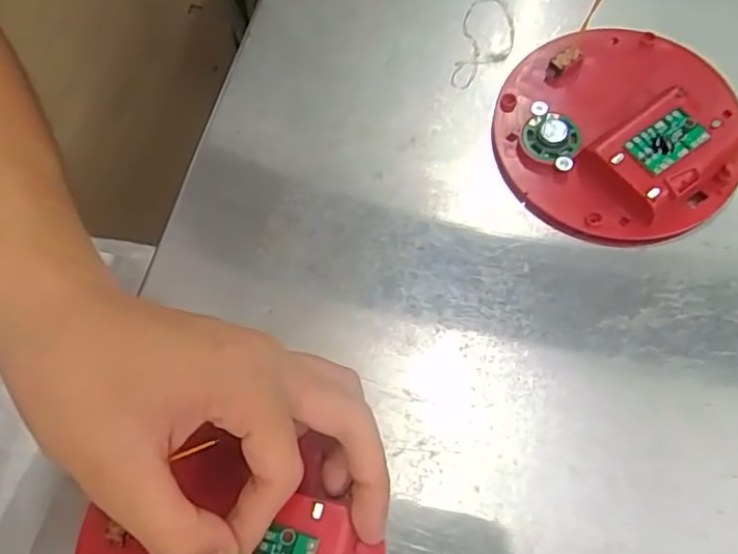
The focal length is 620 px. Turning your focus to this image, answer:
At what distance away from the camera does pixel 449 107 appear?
336mm

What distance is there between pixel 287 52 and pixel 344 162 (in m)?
0.082

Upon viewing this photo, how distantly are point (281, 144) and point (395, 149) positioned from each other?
0.206 feet

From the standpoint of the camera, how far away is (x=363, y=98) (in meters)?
0.344

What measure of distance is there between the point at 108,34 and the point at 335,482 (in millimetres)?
1458

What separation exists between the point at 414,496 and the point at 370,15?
268mm

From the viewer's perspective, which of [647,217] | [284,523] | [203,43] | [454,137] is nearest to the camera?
[284,523]

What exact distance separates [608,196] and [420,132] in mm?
103

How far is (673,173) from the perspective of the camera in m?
0.284

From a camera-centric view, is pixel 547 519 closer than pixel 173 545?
No

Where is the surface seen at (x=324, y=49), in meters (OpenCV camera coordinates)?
(-0.026, -0.132, 0.361)

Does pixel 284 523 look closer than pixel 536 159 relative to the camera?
Yes

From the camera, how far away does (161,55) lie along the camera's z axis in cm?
138.5

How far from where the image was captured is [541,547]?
0.820 feet

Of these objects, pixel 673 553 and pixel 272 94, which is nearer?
pixel 673 553

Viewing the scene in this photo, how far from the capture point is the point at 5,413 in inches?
13.20

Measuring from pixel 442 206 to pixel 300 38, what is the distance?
0.453 ft

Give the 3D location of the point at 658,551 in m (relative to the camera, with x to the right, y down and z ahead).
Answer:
(0.117, 0.111, 0.246)

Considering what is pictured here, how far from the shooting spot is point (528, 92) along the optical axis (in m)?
0.327

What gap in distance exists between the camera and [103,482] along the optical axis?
0.204m

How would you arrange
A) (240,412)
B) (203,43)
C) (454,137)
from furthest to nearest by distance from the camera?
(203,43) > (454,137) > (240,412)

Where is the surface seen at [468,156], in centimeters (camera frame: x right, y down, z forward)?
(5.2, -6.3, 32.3)

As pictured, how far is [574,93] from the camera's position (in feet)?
1.088
